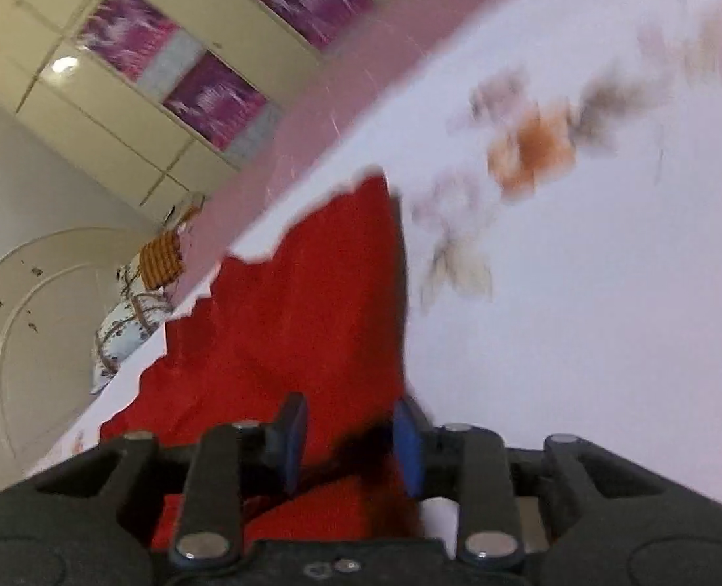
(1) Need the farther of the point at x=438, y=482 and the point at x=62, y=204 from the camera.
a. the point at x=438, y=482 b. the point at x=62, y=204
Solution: b
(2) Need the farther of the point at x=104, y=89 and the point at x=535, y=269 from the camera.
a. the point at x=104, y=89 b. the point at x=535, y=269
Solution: a
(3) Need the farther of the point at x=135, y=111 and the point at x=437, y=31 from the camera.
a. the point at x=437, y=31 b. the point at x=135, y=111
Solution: b
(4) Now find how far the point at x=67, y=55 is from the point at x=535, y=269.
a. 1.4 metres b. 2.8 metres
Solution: b
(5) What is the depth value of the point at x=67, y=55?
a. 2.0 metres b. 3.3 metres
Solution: a
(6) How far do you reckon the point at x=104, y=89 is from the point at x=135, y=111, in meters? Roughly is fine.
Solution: 0.2 metres
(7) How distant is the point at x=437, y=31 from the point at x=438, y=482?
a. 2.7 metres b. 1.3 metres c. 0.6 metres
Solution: b
